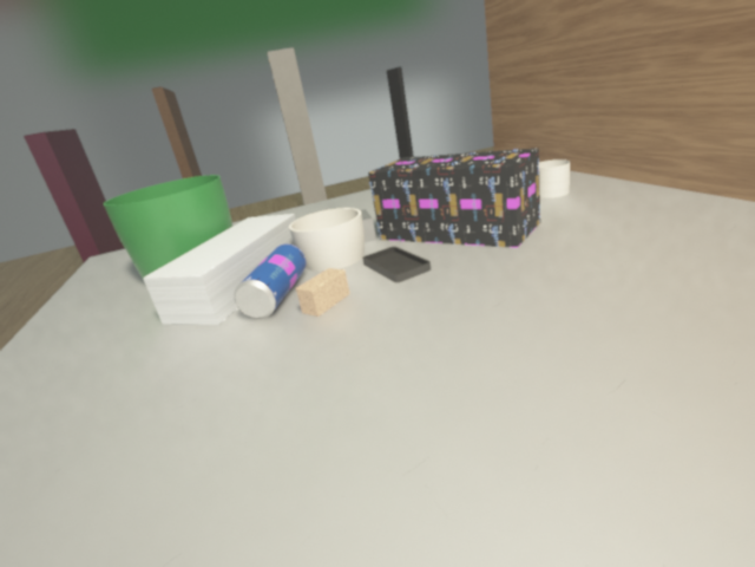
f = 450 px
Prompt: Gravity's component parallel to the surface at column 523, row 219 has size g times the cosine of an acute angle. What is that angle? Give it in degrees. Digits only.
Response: 0

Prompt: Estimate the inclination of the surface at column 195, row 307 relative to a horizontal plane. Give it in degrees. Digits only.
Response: 90

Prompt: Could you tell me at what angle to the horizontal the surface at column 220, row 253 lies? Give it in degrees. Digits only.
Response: 0

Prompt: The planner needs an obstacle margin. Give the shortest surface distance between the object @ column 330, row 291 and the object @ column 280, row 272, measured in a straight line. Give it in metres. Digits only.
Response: 0.03

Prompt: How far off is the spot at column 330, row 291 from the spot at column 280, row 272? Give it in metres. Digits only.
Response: 0.08

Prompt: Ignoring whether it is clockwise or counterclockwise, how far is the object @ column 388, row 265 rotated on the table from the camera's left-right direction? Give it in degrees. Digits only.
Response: 62

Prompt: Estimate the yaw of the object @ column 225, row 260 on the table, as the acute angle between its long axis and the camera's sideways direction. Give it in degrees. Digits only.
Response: 72

